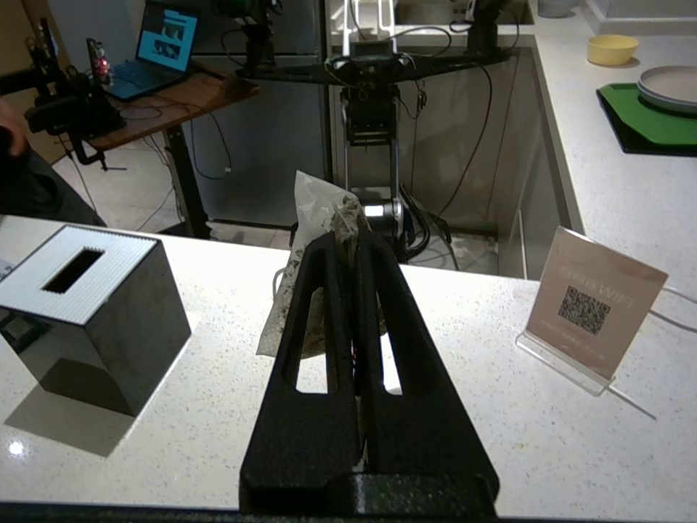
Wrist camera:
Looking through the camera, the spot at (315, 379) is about 52.3cm away.
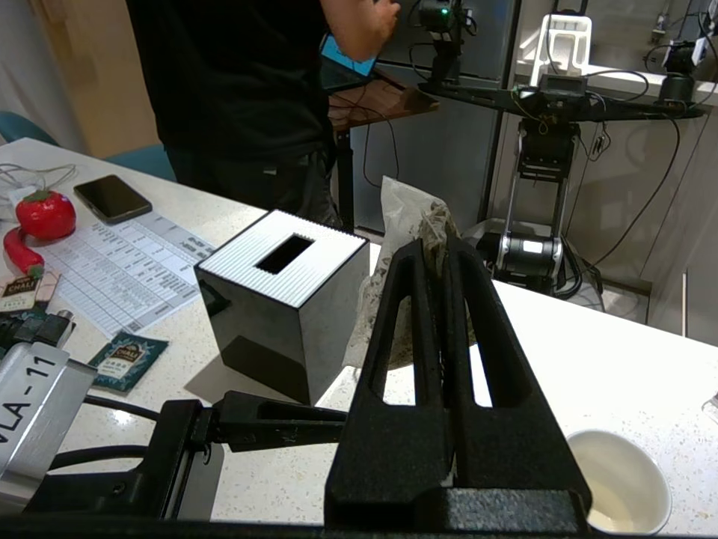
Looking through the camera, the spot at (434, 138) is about 171.1cm away.
